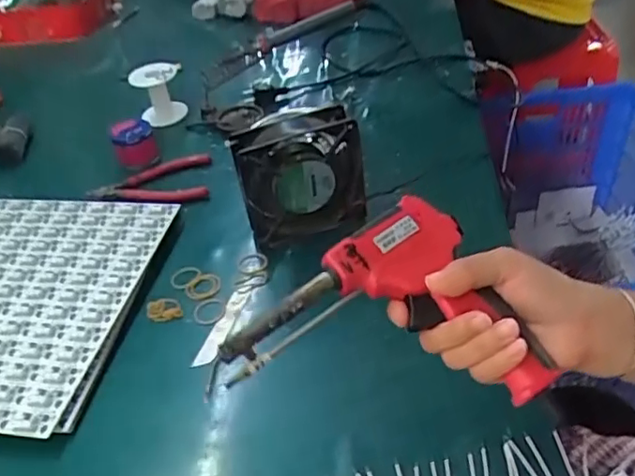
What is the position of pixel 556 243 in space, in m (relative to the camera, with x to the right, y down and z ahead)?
(0.608, 0.013, 1.532)

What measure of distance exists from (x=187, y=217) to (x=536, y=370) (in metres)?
0.421

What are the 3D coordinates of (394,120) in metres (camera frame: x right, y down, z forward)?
(0.093, -0.142, 0.729)

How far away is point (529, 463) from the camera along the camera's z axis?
403mm

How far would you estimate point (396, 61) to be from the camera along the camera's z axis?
846 millimetres

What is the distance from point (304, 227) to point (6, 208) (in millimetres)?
357

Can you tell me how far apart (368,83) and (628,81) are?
81.7cm

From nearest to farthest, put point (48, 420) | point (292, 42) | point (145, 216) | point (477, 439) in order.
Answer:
point (477, 439) → point (48, 420) → point (145, 216) → point (292, 42)

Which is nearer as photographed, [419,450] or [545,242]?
[419,450]

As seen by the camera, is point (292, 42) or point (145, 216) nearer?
point (145, 216)

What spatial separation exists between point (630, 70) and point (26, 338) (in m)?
1.337

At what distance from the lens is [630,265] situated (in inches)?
50.68

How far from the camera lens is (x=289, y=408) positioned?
0.468 m

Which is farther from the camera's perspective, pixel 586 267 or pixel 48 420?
pixel 586 267

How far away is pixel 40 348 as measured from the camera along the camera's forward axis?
0.522 meters

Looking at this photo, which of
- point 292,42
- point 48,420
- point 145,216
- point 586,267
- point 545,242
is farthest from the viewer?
point 545,242

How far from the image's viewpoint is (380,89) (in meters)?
0.796

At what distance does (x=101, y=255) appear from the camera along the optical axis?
2.014 ft

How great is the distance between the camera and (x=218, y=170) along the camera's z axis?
0.741 metres

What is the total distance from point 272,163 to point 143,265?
16.6 centimetres

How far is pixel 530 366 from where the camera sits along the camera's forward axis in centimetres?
35.7

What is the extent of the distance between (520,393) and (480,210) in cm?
34.8

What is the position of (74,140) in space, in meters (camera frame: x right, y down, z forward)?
(-0.430, -0.174, 1.067)
